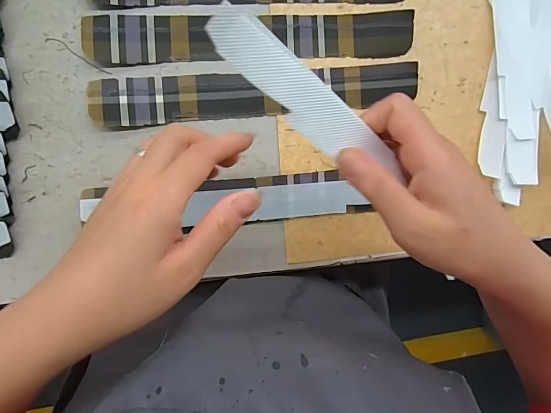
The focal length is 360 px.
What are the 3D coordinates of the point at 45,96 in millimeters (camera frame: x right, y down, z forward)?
(-171, -81, 247)

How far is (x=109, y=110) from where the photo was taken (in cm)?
25.2

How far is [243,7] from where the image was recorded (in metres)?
0.269

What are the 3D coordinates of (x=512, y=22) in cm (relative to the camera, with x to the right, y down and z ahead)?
(20.6, -16.2, 31.1)

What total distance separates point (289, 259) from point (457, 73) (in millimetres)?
220

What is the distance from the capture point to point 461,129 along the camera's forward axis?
0.322 metres

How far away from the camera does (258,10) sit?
0.274 metres

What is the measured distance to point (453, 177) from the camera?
18.2 centimetres

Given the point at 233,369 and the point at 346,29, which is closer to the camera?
the point at 233,369

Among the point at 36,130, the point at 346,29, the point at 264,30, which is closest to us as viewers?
the point at 264,30

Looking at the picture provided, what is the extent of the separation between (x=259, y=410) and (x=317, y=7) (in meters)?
0.283

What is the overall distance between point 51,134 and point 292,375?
0.760 ft

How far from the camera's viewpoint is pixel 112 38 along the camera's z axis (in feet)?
0.816

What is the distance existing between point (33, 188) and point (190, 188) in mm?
151

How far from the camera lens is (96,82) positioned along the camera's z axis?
251mm

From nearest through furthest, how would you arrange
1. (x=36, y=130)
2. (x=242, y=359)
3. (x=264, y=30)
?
(x=264, y=30)
(x=242, y=359)
(x=36, y=130)

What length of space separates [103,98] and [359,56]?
208mm

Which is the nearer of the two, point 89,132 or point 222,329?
point 222,329

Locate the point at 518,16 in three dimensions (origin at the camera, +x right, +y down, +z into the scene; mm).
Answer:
(212, -168, 312)

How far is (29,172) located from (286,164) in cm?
19.5

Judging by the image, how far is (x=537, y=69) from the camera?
1.032 feet

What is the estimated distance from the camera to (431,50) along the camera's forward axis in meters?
0.309
